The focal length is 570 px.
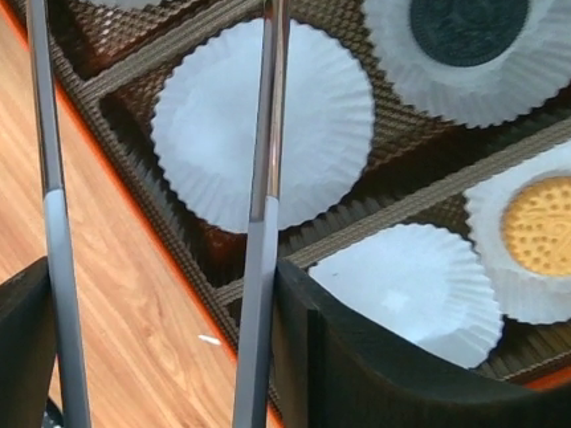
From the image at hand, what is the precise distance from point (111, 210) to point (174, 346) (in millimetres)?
86

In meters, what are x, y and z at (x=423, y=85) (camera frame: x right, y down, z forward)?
(0.057, -0.055, 0.252)

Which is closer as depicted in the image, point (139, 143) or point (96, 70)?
point (96, 70)

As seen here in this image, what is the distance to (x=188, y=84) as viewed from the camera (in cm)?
24.1

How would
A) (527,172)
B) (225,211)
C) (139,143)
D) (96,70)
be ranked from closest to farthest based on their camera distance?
1. (96,70)
2. (139,143)
3. (225,211)
4. (527,172)

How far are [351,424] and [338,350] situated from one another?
0.044 ft

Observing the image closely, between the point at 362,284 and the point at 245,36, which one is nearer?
the point at 245,36

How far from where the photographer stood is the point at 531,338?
0.961 ft

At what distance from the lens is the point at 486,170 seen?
0.796ft

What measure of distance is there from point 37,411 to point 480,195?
0.752 ft

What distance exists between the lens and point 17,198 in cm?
26.9

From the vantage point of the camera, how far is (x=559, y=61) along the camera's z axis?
0.248 meters

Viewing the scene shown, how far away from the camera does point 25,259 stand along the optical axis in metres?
0.282

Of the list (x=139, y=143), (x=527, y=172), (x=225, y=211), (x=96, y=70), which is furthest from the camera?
(x=527, y=172)

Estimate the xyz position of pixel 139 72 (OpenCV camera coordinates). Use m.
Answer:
(-0.056, -0.055, 0.213)

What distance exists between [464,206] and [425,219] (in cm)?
1.7

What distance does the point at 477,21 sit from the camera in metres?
0.249

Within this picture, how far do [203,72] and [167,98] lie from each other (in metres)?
0.019

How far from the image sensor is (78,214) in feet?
0.905

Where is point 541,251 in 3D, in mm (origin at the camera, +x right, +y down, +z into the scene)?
(119, 17, 293)

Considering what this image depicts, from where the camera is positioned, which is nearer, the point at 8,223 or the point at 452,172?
the point at 452,172

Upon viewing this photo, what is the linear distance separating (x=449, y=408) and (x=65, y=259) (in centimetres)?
10.0

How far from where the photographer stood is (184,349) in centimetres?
31.2
